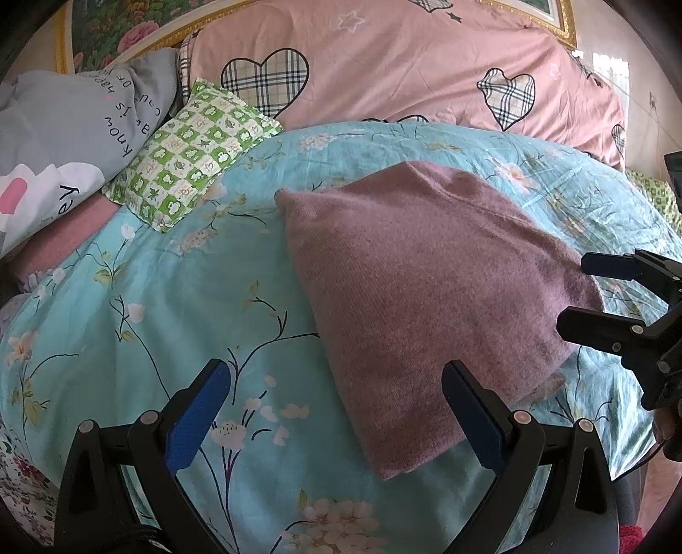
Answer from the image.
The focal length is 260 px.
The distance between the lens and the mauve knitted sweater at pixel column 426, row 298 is 14.3 cm.
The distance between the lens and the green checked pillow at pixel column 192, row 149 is 40.3 cm.
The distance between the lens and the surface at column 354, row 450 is 13.7 cm.
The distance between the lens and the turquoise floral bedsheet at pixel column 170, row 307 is 23.2 cm.
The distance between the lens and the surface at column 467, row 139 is 43.9 cm.
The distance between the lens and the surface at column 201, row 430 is 7.6 cm.
